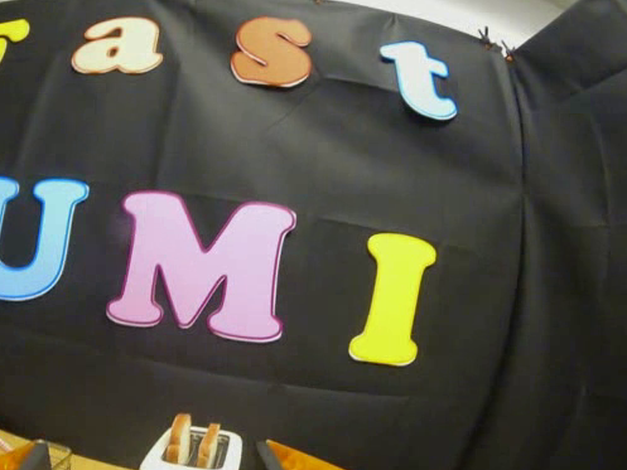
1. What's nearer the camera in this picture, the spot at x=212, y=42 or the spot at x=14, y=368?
The spot at x=14, y=368.
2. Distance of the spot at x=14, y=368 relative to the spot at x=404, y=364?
829 millimetres.
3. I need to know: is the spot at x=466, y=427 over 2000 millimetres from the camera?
No.
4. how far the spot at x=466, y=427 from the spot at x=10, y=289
1092 millimetres.
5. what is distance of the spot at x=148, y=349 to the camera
717 millimetres.
